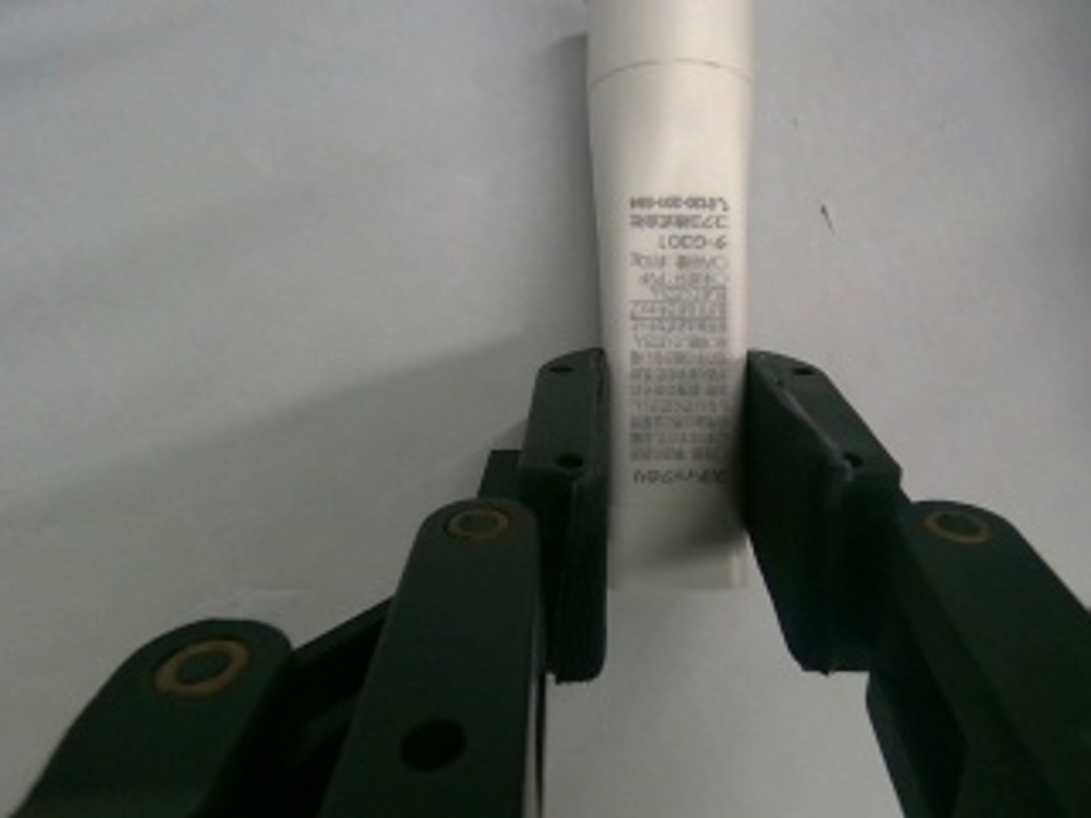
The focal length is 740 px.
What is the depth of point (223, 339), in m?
0.095
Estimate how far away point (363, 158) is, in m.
0.104
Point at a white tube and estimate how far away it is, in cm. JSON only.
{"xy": [669, 90], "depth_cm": 9.5}
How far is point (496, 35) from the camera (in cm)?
11.4
